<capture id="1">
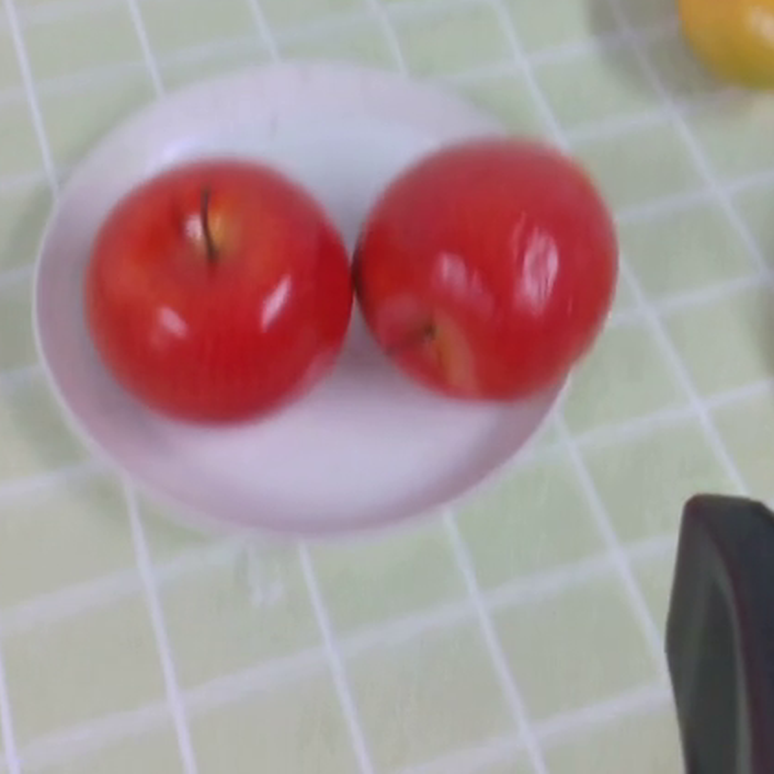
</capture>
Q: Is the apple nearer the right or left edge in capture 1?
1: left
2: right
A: 1: left
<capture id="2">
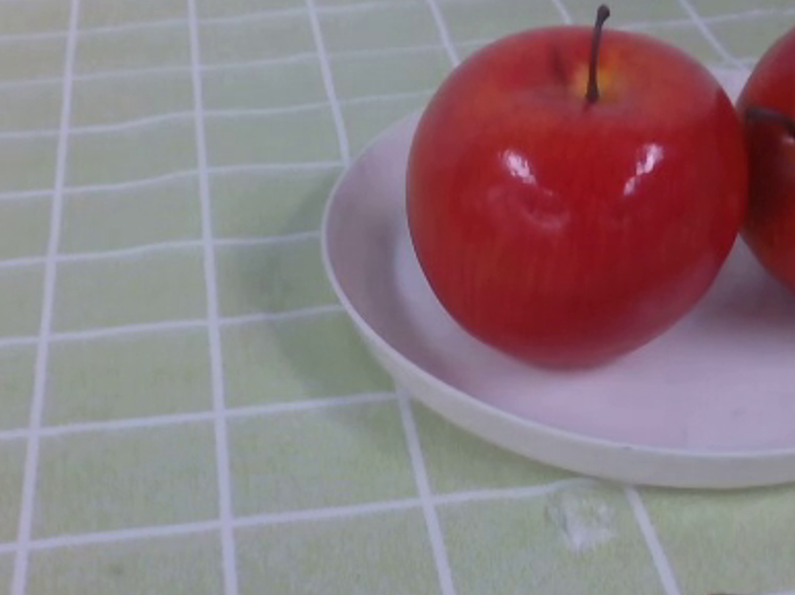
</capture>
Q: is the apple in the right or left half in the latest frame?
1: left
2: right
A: 2: right
